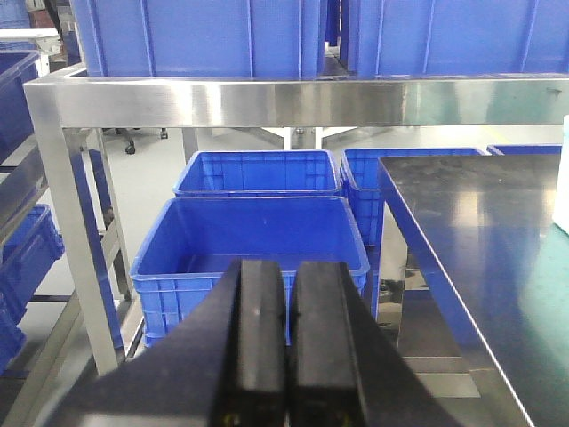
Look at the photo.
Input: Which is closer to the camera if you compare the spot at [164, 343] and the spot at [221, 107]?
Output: the spot at [164, 343]
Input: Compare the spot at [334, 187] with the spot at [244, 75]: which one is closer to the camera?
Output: the spot at [244, 75]
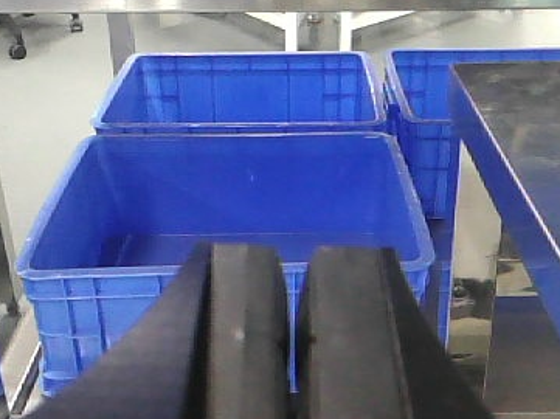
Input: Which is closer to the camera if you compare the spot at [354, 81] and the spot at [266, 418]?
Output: the spot at [266, 418]
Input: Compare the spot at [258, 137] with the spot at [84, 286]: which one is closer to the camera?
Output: the spot at [84, 286]
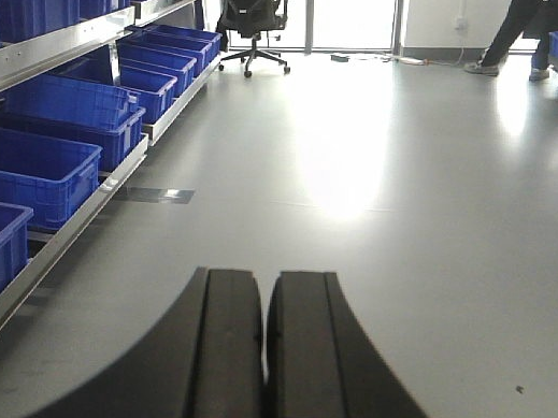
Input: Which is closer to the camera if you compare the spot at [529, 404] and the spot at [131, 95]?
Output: the spot at [529, 404]
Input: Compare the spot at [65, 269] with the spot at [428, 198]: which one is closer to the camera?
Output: the spot at [65, 269]
